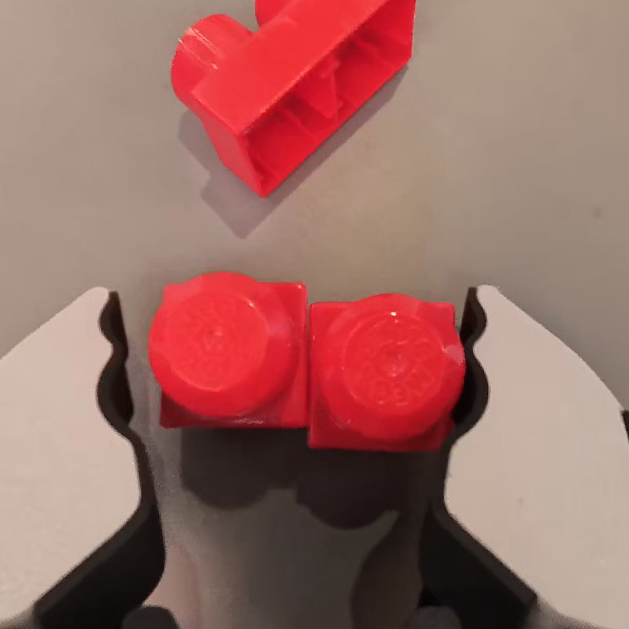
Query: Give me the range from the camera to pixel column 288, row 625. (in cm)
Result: 14.0
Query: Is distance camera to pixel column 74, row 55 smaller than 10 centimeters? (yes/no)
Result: No.
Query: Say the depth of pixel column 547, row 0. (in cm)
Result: 17.4
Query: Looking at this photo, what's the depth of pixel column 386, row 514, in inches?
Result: 5.7
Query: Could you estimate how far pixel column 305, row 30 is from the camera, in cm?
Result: 13.6
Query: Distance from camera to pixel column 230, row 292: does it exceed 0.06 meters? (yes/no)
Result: Yes.
